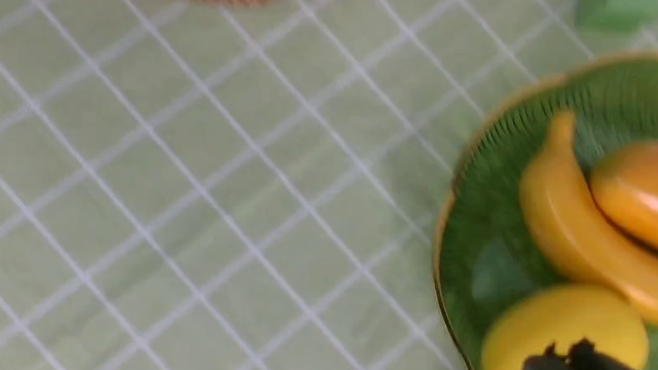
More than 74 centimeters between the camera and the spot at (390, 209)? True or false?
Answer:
false
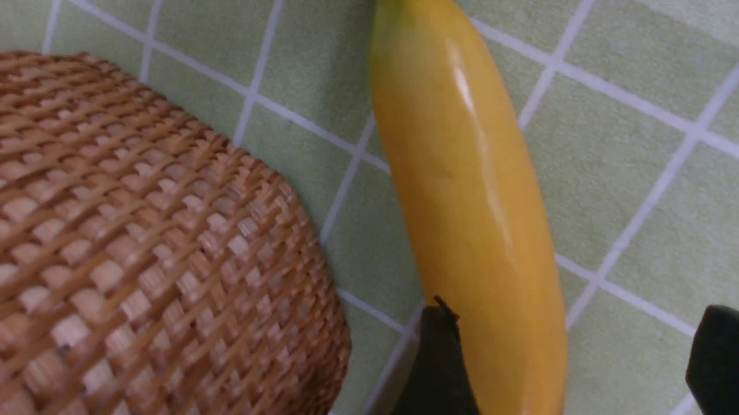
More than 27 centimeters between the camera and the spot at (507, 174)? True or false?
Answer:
false
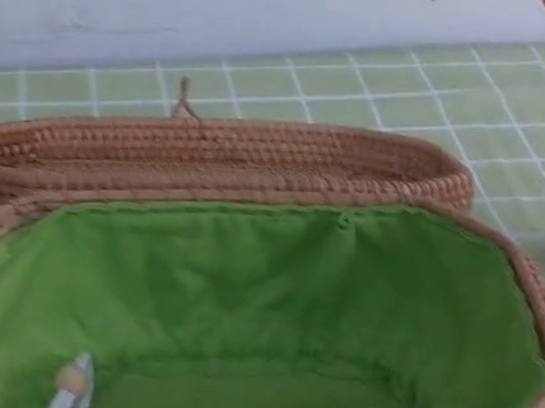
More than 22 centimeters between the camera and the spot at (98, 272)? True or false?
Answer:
true
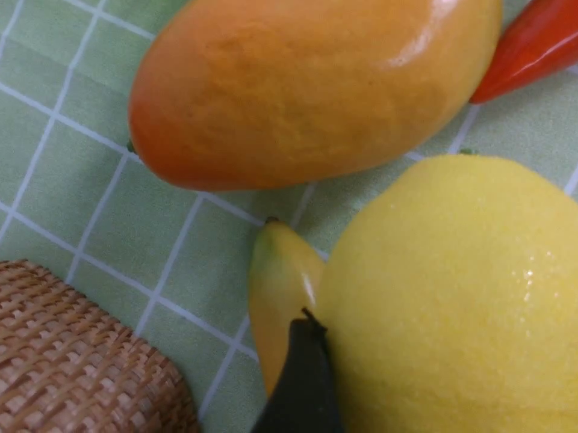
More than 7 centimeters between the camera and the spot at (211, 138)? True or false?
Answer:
true
